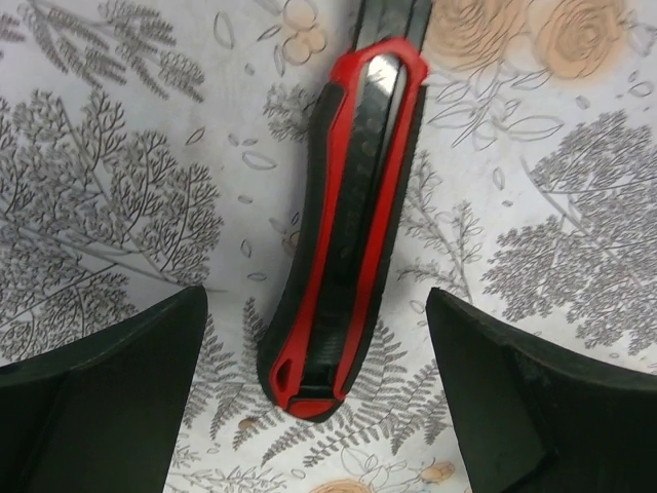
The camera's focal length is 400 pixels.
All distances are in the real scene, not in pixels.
Input: For the log: distance between pixel (570, 91) and pixel (30, 75)? A rough figure will do.
Output: 17 cm
Input: how much further back is pixel (419, 403) compared to pixel (167, 52)
A rough figure will do.
Output: 8 cm
Input: Work out how far pixel (570, 91) is from the camera's viewpoint. A rough figure will do.
Output: 14 cm
